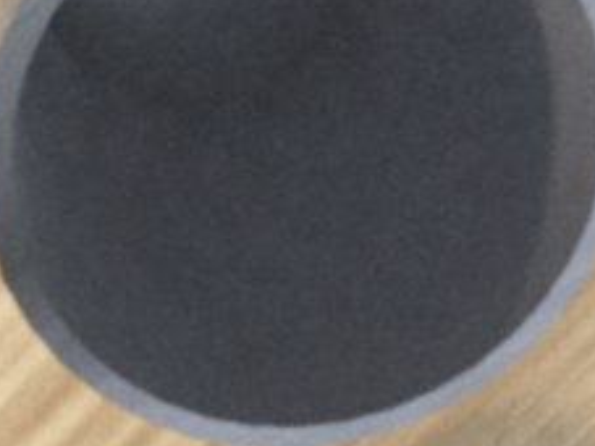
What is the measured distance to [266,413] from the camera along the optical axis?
0.139 meters

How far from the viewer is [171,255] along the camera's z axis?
171mm

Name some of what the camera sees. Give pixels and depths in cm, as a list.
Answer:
- mug (305,93): 22.6 cm

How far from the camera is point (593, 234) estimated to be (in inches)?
5.26

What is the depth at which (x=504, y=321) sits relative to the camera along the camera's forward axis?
14.0 cm
